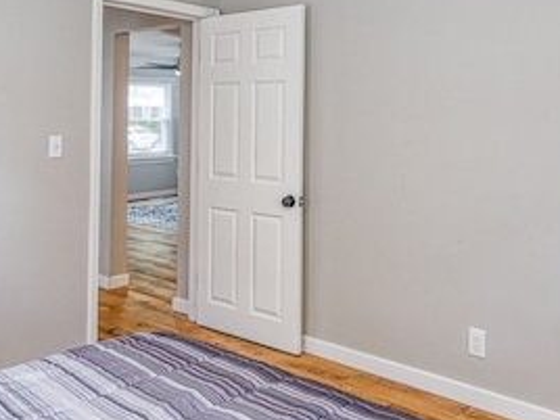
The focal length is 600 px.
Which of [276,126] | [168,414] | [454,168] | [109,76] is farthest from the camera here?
[109,76]

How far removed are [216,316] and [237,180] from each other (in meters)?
0.91

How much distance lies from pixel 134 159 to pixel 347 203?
267 inches

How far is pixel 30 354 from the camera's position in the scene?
3.21 meters

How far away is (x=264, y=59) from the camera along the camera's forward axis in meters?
3.55

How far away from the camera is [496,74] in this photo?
9.19ft

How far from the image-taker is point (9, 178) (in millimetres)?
2976

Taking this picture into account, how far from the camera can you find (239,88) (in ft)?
12.1

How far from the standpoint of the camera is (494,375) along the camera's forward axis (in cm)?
301

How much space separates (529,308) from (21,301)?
8.11ft

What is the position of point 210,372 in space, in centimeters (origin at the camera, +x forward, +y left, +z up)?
(193, 22, -48)

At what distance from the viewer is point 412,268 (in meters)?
3.21

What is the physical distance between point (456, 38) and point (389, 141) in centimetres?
63

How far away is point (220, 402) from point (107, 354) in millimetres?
528

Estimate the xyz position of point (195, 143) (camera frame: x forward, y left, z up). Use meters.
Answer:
(4.04, 0.58, 0.47)

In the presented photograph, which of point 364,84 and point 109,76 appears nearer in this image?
point 364,84

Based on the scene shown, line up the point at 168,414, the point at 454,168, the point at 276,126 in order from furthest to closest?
the point at 276,126 → the point at 454,168 → the point at 168,414

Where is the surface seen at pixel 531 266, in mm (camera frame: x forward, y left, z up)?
(2816, -1132, -233)

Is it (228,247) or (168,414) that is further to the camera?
(228,247)

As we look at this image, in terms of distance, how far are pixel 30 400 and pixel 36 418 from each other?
0.12 metres

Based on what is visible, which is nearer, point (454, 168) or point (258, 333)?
point (454, 168)

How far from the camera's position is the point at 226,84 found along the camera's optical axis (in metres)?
3.76

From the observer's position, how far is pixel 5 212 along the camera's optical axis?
2.99 m
